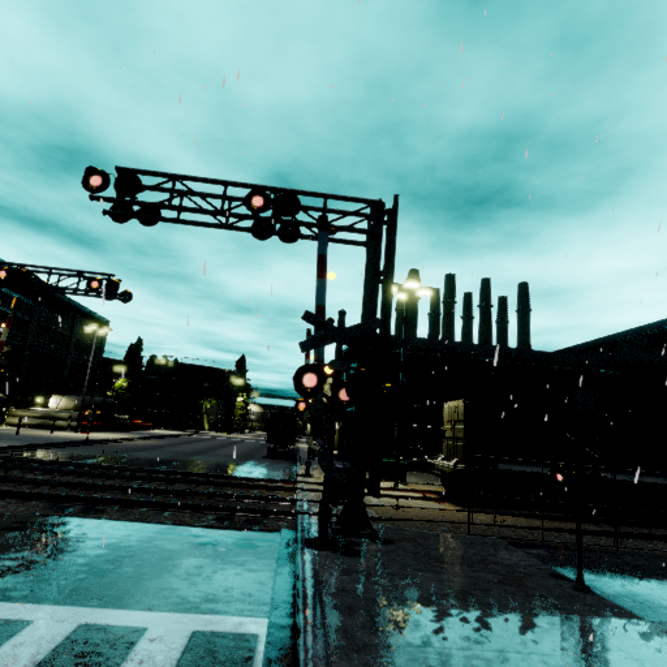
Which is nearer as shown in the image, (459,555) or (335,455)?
(459,555)

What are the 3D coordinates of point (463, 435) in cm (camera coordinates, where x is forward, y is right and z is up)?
(1695, 529, -423)

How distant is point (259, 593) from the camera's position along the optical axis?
21.7ft

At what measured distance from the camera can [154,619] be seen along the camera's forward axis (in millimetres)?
5449

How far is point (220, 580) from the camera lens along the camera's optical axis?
7.00 m

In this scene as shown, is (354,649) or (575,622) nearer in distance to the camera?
(354,649)

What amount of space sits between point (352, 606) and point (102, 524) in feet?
23.0

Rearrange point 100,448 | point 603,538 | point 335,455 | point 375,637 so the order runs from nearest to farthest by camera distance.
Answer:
1. point 375,637
2. point 603,538
3. point 100,448
4. point 335,455

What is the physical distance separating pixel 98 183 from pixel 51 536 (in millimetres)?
8349

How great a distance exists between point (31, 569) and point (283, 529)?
17.8 ft

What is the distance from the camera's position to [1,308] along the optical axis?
129 feet

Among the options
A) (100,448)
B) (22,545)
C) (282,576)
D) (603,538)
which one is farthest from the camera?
(100,448)

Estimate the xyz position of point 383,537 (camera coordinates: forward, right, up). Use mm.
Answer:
(9901, 1200, -4925)

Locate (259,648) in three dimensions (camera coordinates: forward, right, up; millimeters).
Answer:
(4989, -900, -3852)

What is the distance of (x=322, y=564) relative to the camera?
7.48m

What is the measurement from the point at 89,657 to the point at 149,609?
4.22 ft

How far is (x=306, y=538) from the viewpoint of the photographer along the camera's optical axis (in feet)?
29.2

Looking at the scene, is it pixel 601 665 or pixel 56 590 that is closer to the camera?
pixel 601 665

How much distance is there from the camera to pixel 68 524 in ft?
31.1

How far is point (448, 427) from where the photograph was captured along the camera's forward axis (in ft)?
61.4

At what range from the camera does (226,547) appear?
8.83 metres

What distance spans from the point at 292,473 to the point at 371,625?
18684mm

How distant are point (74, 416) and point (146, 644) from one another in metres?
46.3
